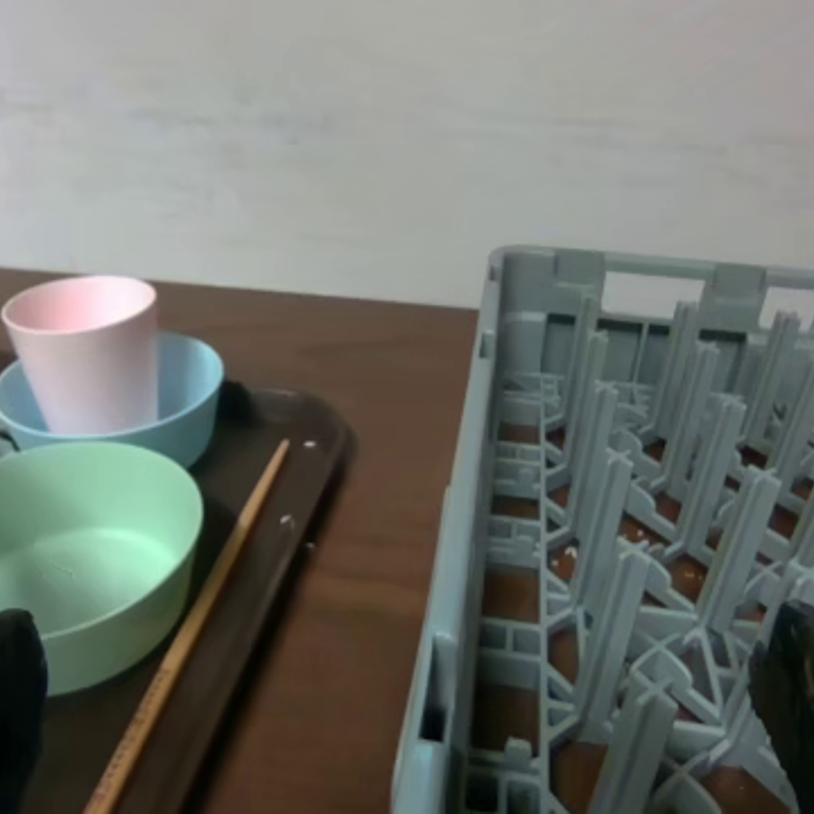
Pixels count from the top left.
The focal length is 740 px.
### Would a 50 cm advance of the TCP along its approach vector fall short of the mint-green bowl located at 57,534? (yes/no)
no

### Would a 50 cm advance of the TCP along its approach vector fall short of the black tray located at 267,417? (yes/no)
no

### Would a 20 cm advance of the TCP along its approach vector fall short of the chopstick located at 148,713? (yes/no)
no

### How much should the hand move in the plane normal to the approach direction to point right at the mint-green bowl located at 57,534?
6.1 in to the left and 4.9 in down

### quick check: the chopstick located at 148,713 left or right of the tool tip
left

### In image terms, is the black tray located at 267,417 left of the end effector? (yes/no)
yes

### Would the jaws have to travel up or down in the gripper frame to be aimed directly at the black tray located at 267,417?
down

